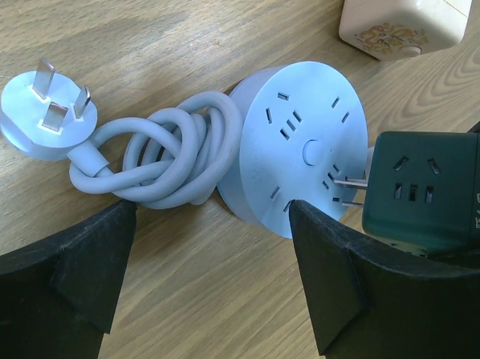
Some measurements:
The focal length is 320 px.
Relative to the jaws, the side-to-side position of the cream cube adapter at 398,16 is 0.10 m to the right.
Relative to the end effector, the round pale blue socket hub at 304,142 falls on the right.
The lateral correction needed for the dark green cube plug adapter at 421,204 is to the right.
